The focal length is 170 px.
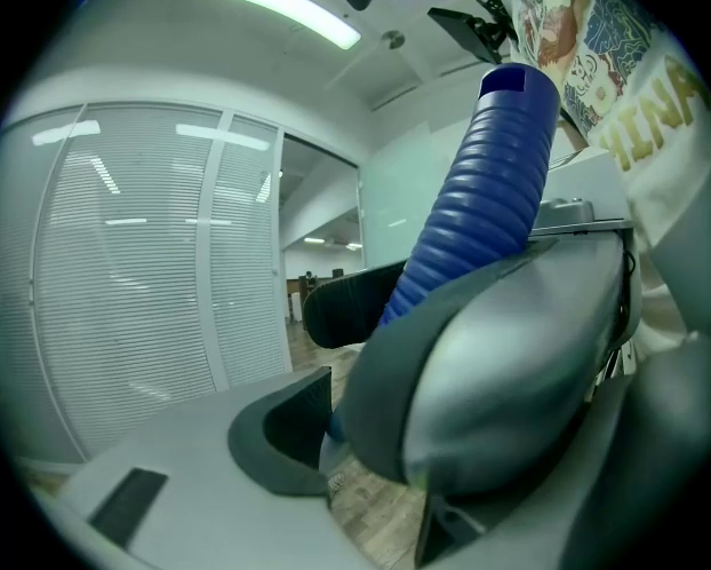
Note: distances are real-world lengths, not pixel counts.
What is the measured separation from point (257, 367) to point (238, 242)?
0.853m

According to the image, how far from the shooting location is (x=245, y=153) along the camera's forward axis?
0.962 metres

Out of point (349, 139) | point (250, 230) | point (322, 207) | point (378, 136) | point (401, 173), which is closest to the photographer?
point (250, 230)

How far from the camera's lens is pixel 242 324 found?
0.998 meters

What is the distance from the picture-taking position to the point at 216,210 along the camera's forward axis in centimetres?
87.9

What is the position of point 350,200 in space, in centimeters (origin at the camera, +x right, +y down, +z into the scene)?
(-8.0, -123.0, 236.5)

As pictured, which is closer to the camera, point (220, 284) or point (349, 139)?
point (220, 284)

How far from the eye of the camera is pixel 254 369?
3.348 feet

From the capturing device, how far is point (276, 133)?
1.104 meters

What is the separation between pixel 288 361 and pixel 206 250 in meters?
0.941

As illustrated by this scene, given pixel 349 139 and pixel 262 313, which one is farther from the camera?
pixel 349 139

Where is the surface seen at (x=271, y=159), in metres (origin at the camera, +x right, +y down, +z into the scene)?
(-0.668, -0.982, 1.105)

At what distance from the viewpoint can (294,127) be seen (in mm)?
1189

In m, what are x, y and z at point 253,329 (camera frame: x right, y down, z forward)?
(-0.681, 0.294, 1.042)

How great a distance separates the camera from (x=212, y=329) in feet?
2.817

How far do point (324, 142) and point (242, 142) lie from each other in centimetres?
80.1

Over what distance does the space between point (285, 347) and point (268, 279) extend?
50.6 cm

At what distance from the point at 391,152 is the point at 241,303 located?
182.6 centimetres

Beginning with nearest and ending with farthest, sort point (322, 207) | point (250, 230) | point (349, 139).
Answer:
point (250, 230) → point (349, 139) → point (322, 207)

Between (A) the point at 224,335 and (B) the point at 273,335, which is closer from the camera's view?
(A) the point at 224,335

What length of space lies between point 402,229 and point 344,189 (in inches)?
59.01

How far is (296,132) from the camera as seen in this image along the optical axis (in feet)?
3.975

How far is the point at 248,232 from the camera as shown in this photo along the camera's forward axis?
3.388 ft
